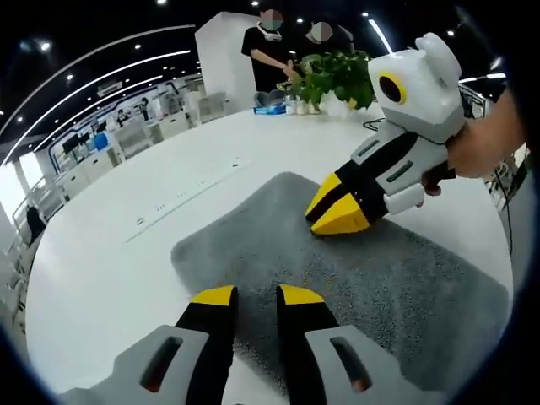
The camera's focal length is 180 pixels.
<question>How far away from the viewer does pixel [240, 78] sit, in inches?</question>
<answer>around 93.6in</answer>
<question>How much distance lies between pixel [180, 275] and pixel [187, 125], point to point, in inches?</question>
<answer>around 106.6in</answer>
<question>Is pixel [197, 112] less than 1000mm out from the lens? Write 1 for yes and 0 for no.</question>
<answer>0</answer>
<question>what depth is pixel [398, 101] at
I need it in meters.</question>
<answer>around 0.089m</answer>
